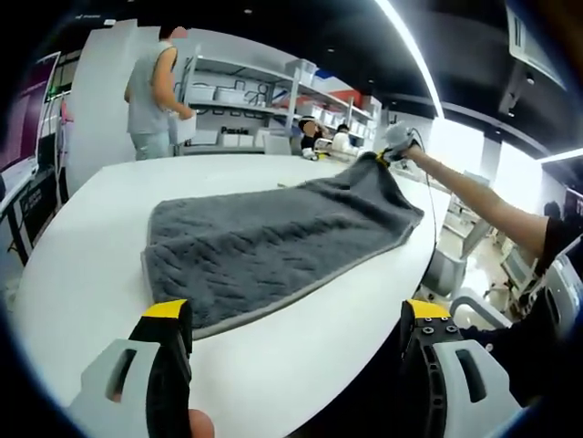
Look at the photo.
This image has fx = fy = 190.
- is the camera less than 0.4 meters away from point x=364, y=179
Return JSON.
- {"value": false}
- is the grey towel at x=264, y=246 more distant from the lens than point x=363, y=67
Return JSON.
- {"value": false}
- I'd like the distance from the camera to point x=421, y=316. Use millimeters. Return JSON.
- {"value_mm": 80}
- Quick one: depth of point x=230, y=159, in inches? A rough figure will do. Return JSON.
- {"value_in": 38}
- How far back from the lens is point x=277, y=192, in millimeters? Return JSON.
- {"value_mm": 454}
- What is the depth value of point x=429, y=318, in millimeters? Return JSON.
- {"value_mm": 76}
